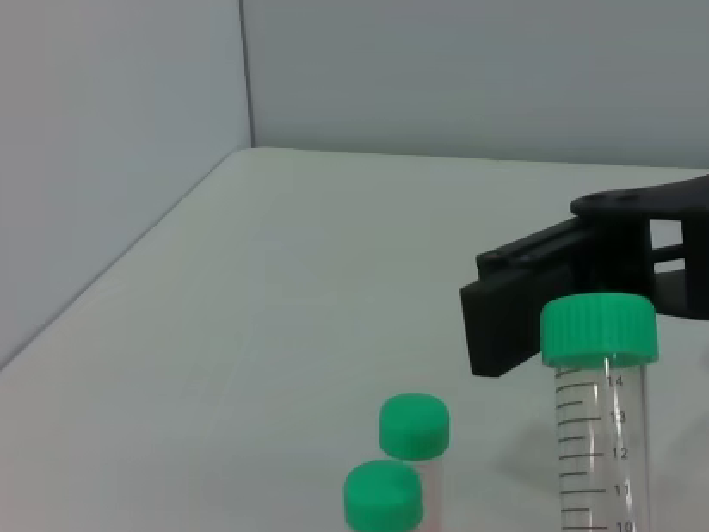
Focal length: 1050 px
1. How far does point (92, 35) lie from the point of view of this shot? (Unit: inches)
24.0 in.
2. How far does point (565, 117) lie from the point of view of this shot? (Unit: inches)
31.5 in.
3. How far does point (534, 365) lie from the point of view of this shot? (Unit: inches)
21.5 in.
